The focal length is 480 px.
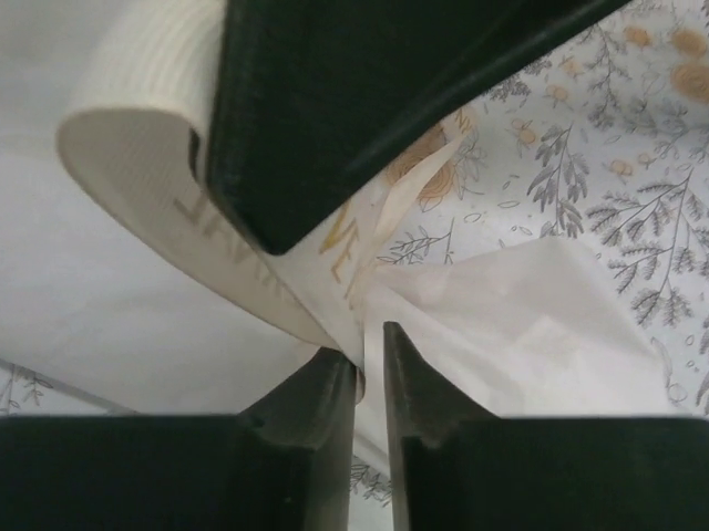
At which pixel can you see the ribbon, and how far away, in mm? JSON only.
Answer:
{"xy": [130, 133], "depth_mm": 54}

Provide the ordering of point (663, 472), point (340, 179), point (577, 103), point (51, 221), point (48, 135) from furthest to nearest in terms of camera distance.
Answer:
point (577, 103) > point (48, 135) > point (51, 221) > point (340, 179) > point (663, 472)

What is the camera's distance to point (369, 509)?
0.210 meters

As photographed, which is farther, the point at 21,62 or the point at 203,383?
the point at 21,62

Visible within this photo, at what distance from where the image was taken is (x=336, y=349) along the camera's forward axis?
112 mm

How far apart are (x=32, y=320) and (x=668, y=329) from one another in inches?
11.69

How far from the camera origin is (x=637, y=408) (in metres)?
0.172

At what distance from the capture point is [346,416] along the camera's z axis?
0.098 m

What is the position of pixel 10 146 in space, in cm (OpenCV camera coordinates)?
(-15.0, -5.2, 21.5)

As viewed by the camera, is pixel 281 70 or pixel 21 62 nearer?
pixel 281 70

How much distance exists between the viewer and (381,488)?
0.213 meters

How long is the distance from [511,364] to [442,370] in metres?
0.026

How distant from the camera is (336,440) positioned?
0.269 ft

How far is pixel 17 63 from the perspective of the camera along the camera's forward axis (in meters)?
0.240

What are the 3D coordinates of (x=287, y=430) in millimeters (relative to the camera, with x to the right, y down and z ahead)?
(-10, 24, 69)

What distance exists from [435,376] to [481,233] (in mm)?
187

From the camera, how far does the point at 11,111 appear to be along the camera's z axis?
8.88 inches

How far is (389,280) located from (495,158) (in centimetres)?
13.6
